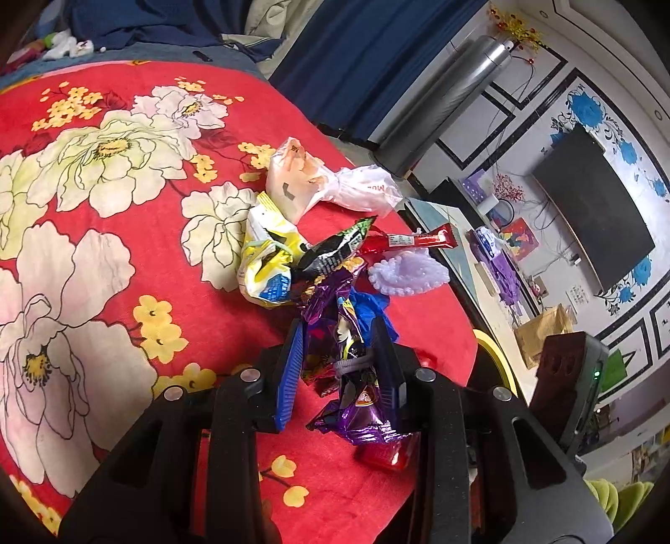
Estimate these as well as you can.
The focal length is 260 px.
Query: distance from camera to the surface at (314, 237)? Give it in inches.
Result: About 10.1 in.
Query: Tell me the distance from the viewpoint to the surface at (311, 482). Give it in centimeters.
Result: About 11.5 cm.
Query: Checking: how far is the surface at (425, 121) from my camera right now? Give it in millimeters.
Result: About 1951 mm.
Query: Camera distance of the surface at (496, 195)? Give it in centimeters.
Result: About 185.7 cm.
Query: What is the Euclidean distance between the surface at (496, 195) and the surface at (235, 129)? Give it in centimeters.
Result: About 223.5 cm.
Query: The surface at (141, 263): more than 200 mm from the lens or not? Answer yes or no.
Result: No.
